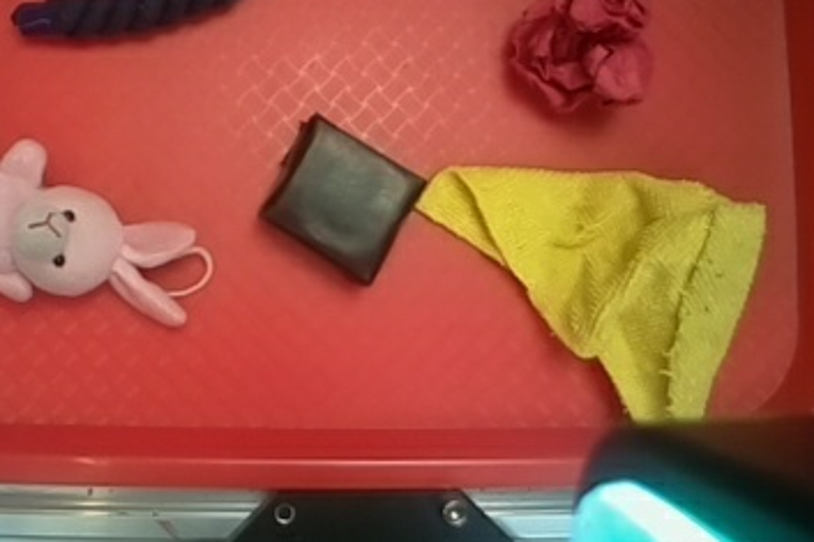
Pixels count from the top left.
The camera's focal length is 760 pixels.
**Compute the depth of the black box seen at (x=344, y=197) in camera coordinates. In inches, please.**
roughly 9.4 in

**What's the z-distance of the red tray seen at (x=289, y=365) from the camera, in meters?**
roughly 0.256 m

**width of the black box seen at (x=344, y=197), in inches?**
roughly 1.6 in

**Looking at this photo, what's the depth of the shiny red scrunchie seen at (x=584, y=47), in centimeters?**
roughly 24.6 cm

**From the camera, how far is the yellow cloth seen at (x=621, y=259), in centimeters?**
roughly 25.6 cm

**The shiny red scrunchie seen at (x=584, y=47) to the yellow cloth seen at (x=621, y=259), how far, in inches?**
roughly 2.8 in

